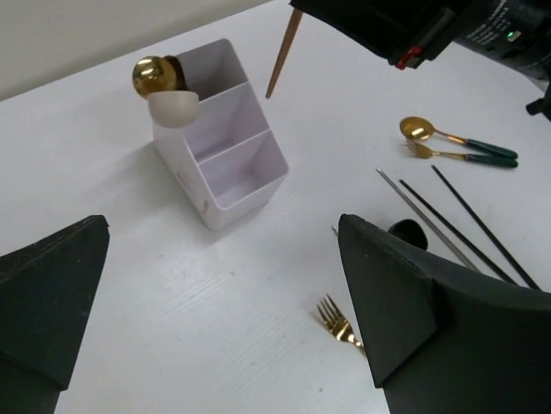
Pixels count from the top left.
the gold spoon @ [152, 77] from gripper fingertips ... 23.4cm
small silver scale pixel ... Small silver scale not found
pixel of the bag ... Not in the image
